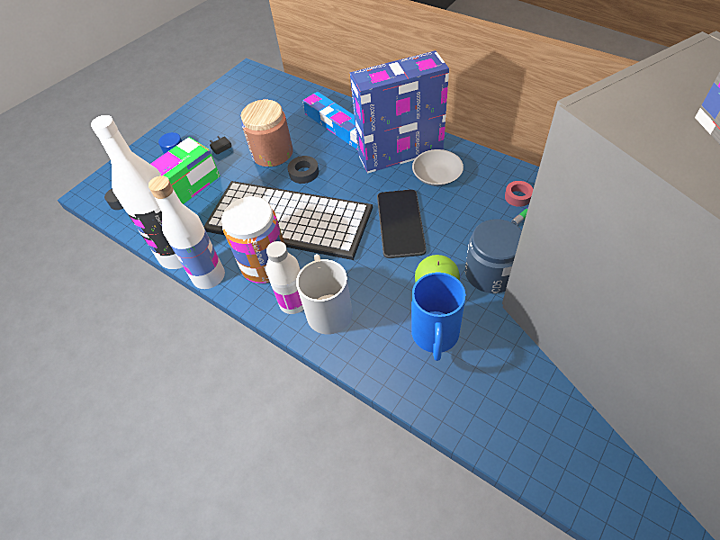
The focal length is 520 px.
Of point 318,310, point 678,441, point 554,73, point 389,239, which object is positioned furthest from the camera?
point 554,73

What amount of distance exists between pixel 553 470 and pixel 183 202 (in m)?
0.816

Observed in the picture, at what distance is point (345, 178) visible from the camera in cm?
105.5

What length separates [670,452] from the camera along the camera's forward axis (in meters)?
0.633

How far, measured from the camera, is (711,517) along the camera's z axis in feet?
2.041

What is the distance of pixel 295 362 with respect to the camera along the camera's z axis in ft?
5.903

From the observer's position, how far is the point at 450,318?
2.396ft

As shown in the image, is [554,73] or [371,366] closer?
[371,366]

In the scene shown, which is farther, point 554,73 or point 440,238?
point 554,73

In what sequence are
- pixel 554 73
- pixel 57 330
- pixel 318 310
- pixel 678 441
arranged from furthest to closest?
pixel 57 330, pixel 554 73, pixel 318 310, pixel 678 441

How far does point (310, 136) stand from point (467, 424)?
2.306 ft

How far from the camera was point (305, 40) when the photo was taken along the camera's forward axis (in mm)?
1362

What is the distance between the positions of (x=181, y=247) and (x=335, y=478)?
101.5cm

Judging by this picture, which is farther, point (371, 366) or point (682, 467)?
point (371, 366)

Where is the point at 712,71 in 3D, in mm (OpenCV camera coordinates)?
(372, -209, 546)

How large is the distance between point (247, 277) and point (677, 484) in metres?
0.697

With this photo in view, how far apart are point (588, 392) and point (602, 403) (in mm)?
25

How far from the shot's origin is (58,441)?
1696 millimetres

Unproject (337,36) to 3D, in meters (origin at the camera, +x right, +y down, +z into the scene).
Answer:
(-0.055, -0.581, 1.287)

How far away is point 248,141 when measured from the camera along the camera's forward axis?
1.049m

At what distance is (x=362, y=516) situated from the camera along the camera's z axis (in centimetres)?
149.5

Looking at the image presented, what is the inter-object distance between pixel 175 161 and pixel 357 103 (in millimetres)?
375

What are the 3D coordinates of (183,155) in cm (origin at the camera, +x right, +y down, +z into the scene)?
(-34.9, -22.6, 102.1)
